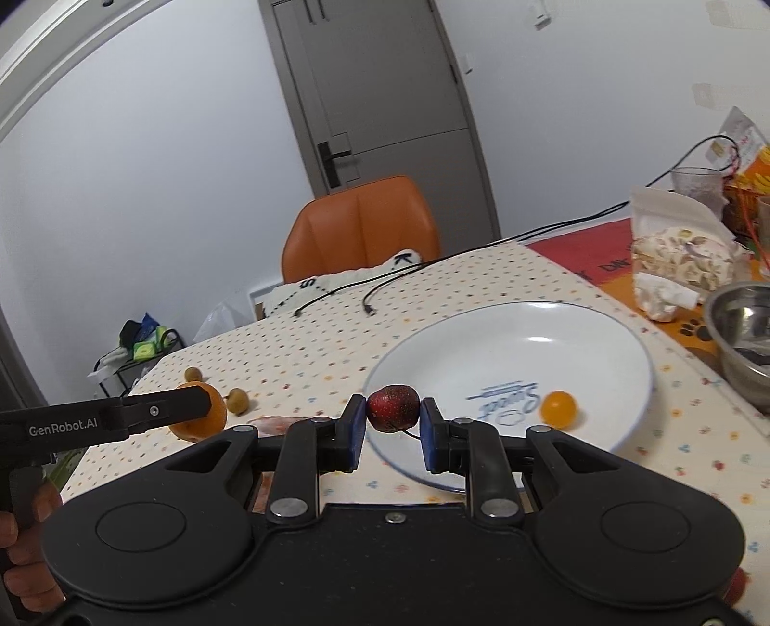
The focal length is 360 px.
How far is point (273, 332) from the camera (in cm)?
55.2
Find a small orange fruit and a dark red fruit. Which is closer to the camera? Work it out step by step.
Small orange fruit: at (558, 410), depth ≈ 20.9 cm
Dark red fruit: at (392, 407), depth ≈ 12.7 cm
Comparison: 12.7 < 20.9
Closer to the camera: dark red fruit
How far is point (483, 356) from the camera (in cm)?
31.2
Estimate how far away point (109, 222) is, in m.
1.521
